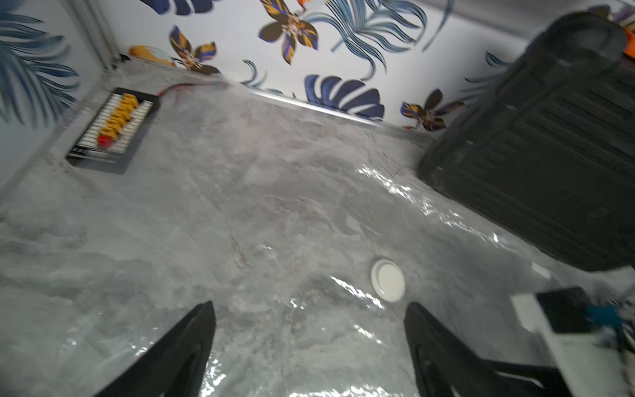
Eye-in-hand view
<question>What's the distance from my viewpoint to point <45, 197>? Use a full sentence.</question>
<answer>The camera is separated from point <45, 197> by 28.9 cm.</answer>
<question>Depth reading at point <65, 278>? Use a full sentence.</question>
<answer>Relative to the camera, point <65, 278> sits at a depth of 25.8 cm.</answer>
<question>How far is point <449, 265> away from the connector strip at <112, 130>? Use a full sentence.</question>
<answer>The straight-line distance between point <449, 265> and the connector strip at <112, 130> is 58.9 cm.</answer>
<question>how far away is the connector strip at <112, 130> from the camera in this shot
Use a full sentence.</question>
<answer>The camera sees the connector strip at <112, 130> at a depth of 34.4 cm.</answer>
<question>Estimate the distance from the camera to point <435, 235>. Use a full sentence.</question>
<answer>Point <435, 235> has a depth from the camera of 42.2 cm.</answer>
<question>What depth does the camera see point <456, 328> at? Use a full sentence.</question>
<answer>The camera sees point <456, 328> at a depth of 35.4 cm.</answer>
